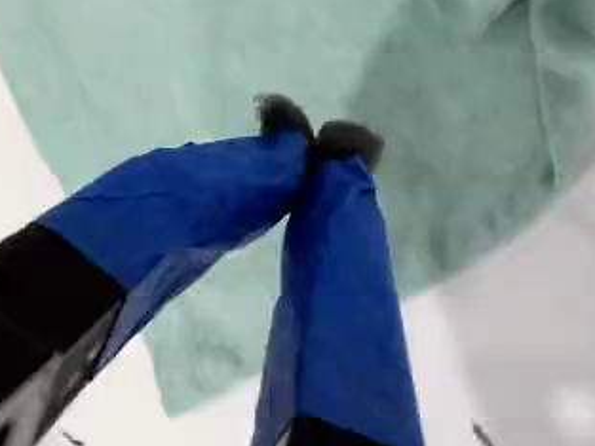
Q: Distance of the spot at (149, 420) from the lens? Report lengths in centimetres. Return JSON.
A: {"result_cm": 39.5}
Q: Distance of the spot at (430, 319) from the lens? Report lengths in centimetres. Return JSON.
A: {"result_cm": 30.6}
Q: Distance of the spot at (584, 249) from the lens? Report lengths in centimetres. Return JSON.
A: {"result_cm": 27.9}
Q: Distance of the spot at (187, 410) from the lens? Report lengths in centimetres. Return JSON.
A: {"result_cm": 38.2}
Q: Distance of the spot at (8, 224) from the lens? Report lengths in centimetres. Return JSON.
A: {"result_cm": 43.9}
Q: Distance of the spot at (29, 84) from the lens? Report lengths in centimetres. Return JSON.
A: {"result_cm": 40.5}
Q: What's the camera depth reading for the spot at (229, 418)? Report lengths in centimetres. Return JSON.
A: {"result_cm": 37.0}
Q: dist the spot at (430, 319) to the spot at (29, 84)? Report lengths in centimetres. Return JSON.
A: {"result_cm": 20.9}
